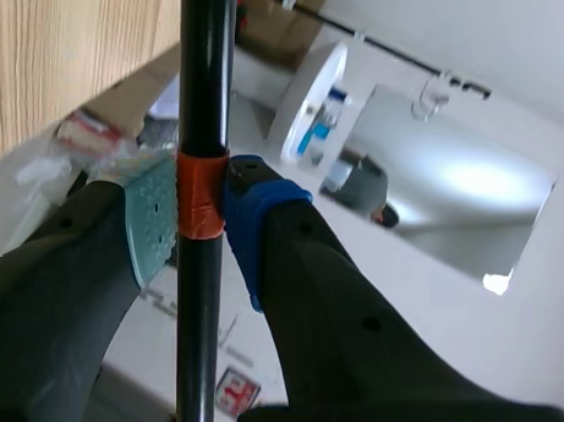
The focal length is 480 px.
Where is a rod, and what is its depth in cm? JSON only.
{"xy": [208, 25], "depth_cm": 10.2}
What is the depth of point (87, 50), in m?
0.319
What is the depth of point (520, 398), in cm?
202.1
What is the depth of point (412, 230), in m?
2.188
